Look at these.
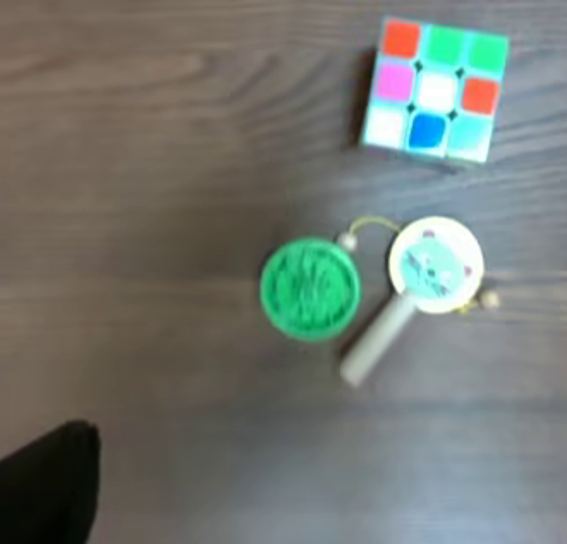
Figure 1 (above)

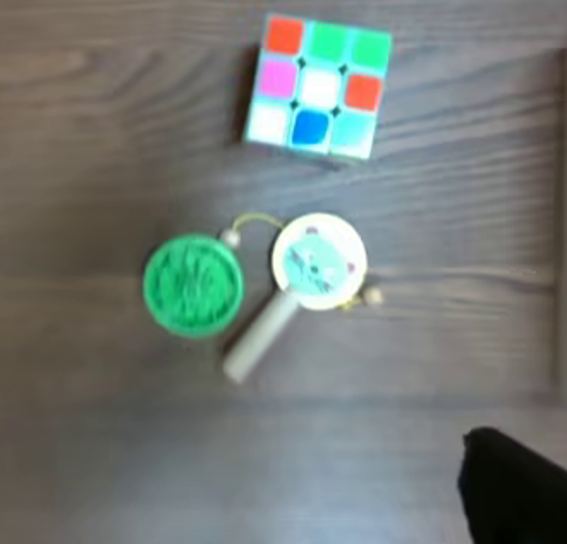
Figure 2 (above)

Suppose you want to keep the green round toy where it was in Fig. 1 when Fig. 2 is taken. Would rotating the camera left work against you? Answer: no
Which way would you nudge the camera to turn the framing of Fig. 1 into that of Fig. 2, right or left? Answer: right
